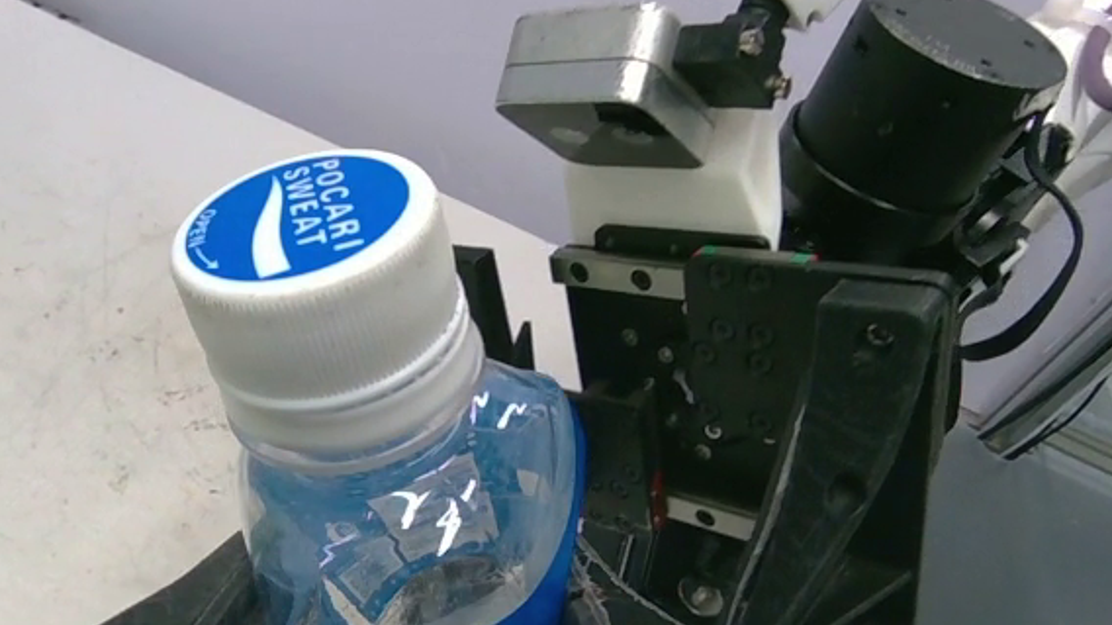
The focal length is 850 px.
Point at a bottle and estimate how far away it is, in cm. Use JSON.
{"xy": [410, 443], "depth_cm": 9.5}
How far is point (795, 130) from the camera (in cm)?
25.1
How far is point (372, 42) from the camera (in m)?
0.769
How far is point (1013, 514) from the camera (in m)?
0.703
